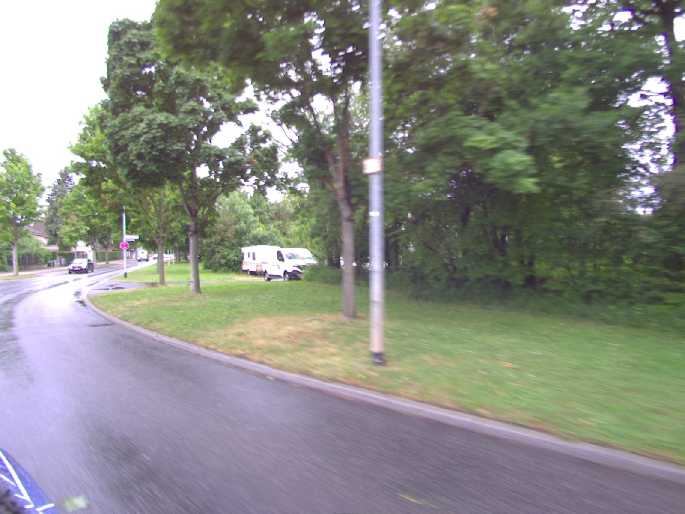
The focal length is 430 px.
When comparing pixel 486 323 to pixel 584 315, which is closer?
pixel 486 323

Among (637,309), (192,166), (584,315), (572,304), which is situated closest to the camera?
(637,309)

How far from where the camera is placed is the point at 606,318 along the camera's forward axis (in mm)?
8702

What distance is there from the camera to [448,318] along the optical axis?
899 cm

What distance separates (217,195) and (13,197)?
28.0 meters

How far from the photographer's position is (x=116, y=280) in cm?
3115

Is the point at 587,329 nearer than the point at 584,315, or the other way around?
the point at 587,329

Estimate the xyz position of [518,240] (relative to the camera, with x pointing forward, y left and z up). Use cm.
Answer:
(1093, -455, 40)

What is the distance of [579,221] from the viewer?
9139 mm

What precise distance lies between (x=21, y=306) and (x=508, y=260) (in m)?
15.9

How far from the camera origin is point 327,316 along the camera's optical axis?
929 centimetres

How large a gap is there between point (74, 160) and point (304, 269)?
11.5m

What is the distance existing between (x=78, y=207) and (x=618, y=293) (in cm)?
6652

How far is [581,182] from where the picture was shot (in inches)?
317

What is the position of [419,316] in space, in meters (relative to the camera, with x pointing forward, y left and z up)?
(9.16, -1.65, -1.25)

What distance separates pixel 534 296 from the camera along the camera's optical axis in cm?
1084

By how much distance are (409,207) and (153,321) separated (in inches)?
258

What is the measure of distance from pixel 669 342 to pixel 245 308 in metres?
8.76

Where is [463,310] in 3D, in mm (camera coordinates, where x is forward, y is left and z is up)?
(10306, -2925, -1255)

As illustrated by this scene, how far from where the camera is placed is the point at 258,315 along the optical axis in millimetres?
9846

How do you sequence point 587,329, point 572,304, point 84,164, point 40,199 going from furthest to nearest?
point 40,199, point 84,164, point 572,304, point 587,329

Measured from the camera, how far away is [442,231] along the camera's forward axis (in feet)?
39.8

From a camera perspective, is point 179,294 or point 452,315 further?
point 179,294
